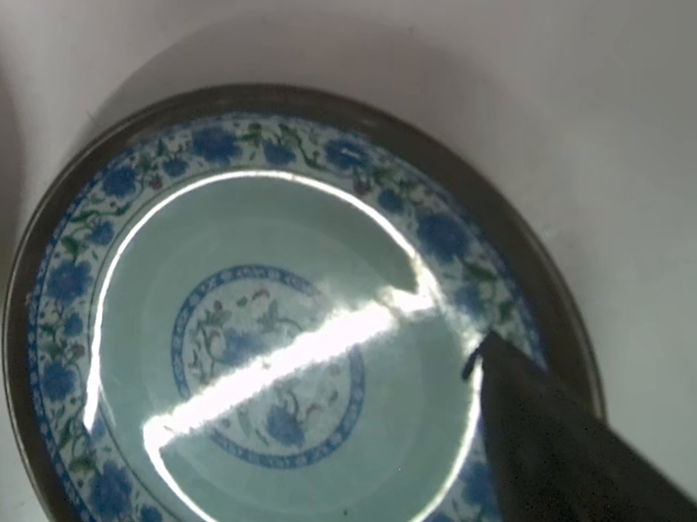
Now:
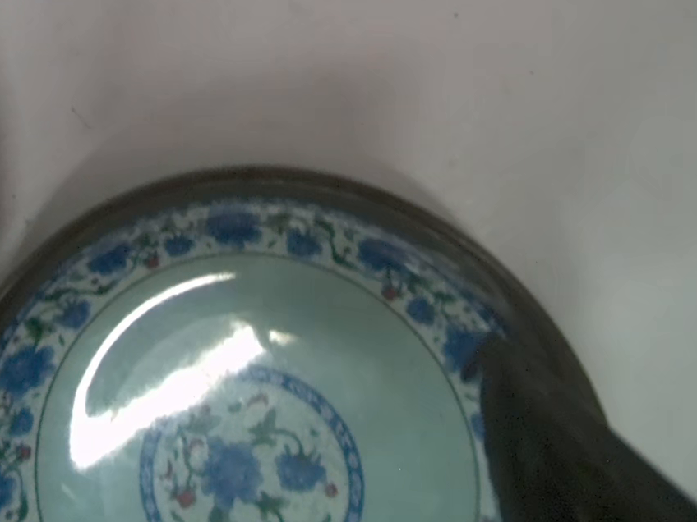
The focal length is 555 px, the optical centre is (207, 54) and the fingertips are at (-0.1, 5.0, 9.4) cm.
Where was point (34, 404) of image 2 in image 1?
[82, 310]
